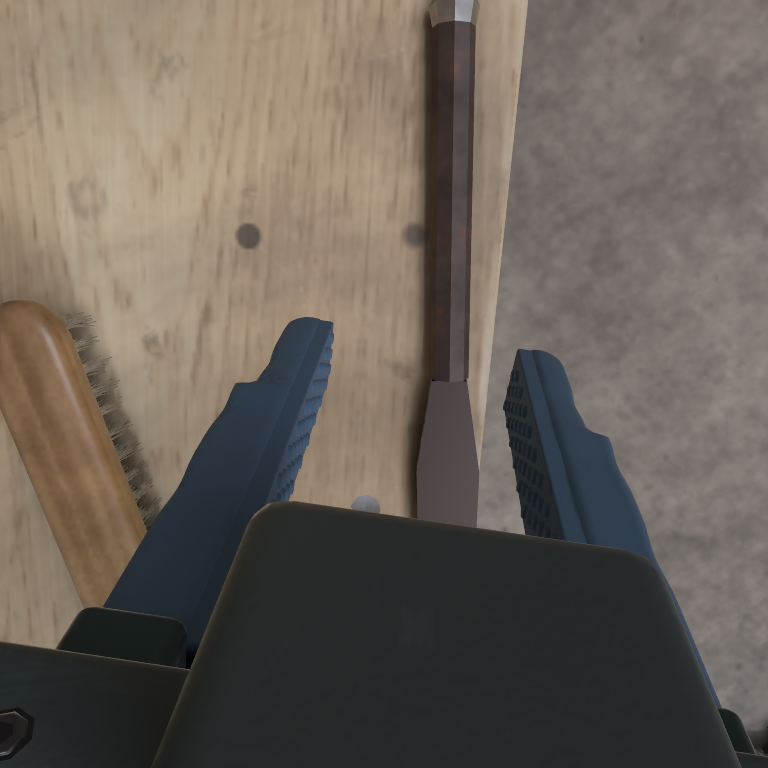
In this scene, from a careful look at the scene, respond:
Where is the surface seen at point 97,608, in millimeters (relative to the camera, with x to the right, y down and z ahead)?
(-32, 25, 75)

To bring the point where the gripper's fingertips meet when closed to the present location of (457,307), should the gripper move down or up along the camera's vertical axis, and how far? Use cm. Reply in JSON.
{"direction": "up", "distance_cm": 2.1}

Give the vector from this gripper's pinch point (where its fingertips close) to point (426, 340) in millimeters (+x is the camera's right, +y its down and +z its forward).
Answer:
(7, -11, 79)

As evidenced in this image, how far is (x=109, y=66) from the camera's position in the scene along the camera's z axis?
0.233m

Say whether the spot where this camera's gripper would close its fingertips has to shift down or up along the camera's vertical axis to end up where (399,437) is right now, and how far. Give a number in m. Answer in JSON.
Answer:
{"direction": "down", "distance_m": 0.025}

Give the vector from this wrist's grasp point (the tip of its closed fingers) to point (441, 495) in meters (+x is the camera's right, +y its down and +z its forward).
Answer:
(0.012, 0.046, 0.081)

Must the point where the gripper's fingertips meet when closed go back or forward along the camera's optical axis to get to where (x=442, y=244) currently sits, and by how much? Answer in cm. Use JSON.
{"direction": "forward", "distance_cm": 5.8}

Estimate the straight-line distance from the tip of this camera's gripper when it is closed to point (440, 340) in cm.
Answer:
6.7

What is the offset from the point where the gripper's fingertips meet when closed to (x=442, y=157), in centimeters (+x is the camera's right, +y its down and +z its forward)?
(1.0, -7.0, 5.2)

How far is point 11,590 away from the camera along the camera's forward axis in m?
0.282

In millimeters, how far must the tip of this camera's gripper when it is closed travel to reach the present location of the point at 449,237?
73

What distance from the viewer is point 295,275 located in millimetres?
245

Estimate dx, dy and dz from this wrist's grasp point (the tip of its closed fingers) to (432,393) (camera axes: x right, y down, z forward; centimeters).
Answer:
(0.8, 0.8, 7.0)

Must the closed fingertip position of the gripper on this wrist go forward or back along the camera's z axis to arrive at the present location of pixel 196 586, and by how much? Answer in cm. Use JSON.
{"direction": "back", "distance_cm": 8.5}

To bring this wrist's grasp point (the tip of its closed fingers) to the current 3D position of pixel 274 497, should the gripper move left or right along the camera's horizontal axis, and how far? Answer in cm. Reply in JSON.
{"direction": "left", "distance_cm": 2.7}

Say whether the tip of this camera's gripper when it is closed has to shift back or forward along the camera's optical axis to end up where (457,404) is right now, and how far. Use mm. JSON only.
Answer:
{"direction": "forward", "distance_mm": 71}

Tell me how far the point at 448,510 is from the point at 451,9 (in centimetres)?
16.9

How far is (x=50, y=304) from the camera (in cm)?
25.3
